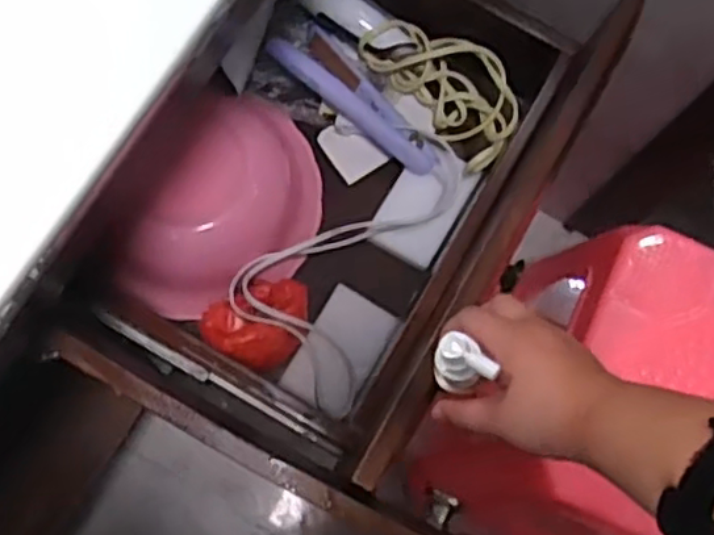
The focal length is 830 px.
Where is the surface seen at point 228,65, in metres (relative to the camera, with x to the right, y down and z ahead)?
(-0.105, -0.164, 0.677)

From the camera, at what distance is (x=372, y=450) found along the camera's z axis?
0.520 metres

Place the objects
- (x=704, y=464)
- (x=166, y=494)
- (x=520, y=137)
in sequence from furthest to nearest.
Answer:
(x=166, y=494) → (x=520, y=137) → (x=704, y=464)

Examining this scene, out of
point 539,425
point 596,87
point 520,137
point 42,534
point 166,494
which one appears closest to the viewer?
point 539,425

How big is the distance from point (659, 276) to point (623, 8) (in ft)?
0.947

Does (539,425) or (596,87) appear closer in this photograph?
(539,425)

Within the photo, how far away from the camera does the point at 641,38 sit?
0.859 meters

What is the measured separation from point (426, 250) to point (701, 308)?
0.920ft

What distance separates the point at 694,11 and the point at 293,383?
1.690ft

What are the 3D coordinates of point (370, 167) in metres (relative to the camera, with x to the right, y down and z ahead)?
(0.012, -0.089, 0.740)

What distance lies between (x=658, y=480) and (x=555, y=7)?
0.519 m

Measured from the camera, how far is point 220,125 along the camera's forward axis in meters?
0.648

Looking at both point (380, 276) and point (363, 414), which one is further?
point (380, 276)

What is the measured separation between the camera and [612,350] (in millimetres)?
771

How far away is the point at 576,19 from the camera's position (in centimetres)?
77.4

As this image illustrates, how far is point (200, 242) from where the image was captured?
68.8cm

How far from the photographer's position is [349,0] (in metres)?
0.732

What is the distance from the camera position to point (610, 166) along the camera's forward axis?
1035 mm

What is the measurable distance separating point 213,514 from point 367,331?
559 millimetres

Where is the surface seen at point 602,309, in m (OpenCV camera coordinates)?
(0.231, 0.040, 0.784)

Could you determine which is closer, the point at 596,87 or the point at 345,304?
the point at 596,87

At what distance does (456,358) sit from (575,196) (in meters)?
0.760

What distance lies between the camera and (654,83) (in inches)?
34.89
